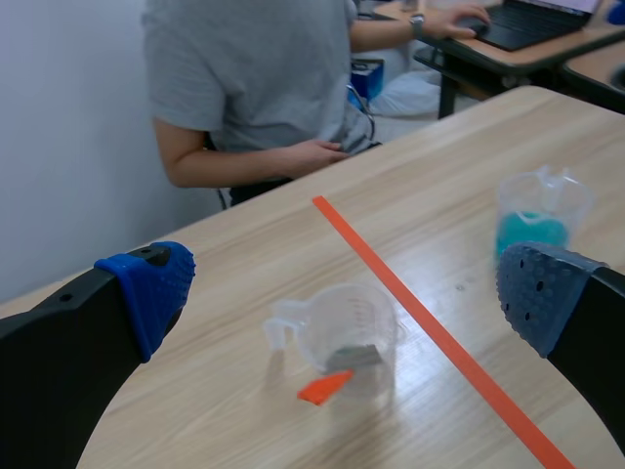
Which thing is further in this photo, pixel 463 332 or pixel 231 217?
pixel 231 217

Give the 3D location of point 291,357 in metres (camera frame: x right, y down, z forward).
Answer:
(-0.026, 0.127, 0.423)

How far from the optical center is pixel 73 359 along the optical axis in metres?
0.072

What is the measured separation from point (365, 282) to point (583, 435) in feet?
0.840

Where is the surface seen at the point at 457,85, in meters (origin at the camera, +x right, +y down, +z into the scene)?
(0.568, -0.628, 1.521)

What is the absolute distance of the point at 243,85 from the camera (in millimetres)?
756

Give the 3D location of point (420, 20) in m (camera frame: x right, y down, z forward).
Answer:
(0.286, -0.607, 1.036)

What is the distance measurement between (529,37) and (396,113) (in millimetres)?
1393

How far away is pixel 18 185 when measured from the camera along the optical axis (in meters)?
0.669

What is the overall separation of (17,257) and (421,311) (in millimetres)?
699

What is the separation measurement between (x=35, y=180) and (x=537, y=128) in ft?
2.980

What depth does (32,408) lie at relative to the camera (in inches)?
2.54

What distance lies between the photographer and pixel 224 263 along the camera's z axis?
54.4 cm

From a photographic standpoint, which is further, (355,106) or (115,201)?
(355,106)

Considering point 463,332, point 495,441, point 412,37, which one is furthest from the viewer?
point 412,37

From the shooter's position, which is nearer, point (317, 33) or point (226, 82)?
point (226, 82)

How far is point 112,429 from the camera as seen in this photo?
1.292 ft

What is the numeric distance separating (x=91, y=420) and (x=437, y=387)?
35.6 centimetres

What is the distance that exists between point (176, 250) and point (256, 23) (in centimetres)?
74.5

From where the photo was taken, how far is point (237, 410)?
38.9cm

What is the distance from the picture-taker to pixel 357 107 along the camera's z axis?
3.702 feet

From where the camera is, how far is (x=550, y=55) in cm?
87.2

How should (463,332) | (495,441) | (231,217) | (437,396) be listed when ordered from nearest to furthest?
(495,441) → (437,396) → (463,332) → (231,217)
